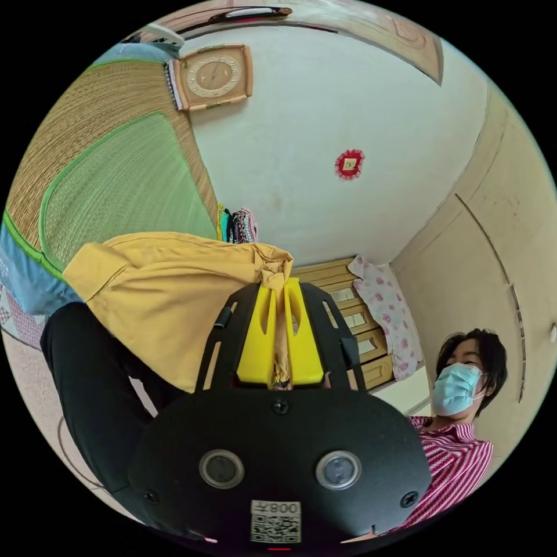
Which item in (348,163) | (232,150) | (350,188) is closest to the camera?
(232,150)

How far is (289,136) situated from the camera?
104.4 cm

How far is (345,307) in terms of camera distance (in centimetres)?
268.8

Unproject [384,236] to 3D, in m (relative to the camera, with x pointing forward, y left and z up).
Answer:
(2.615, -1.912, 0.865)

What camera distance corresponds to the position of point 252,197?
1565mm

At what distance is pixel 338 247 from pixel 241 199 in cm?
186.0

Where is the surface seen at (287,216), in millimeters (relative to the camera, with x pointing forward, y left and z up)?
(1903, -69, 819)

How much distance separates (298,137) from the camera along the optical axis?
105.7cm

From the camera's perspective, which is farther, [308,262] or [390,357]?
[308,262]

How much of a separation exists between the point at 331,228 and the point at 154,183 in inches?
87.65

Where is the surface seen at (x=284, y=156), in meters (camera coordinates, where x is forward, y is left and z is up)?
(1.219, -0.020, 1.141)

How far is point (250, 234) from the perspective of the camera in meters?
1.404

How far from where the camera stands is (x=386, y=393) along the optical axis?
1933 mm

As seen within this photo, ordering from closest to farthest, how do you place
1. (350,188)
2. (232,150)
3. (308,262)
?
(232,150), (350,188), (308,262)

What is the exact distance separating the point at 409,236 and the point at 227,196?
3459 millimetres

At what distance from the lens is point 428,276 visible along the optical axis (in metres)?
2.476

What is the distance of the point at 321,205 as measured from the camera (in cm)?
183.0

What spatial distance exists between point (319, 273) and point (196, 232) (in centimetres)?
233.4

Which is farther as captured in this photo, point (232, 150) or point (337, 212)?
point (337, 212)

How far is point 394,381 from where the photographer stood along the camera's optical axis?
2.018 metres

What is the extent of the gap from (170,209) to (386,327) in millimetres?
3008

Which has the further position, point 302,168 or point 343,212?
point 343,212

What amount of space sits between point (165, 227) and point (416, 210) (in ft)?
10.813
